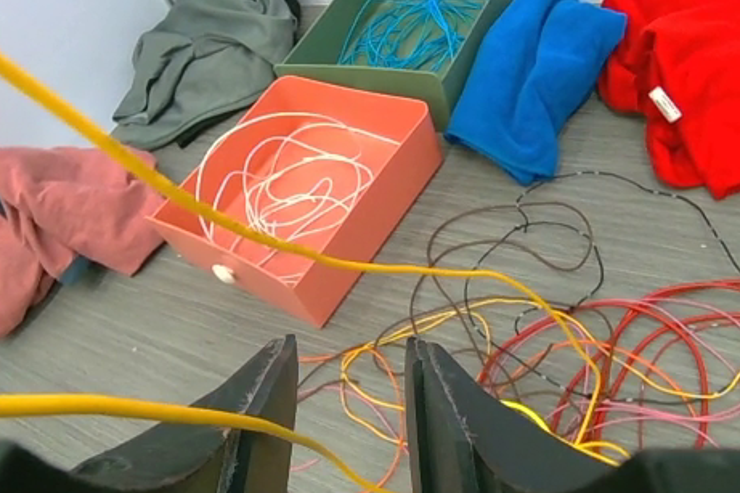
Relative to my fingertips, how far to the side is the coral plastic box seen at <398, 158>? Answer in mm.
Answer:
Should be 29 mm to the right.
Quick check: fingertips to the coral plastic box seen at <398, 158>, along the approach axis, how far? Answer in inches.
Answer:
Around 12.2 in to go.
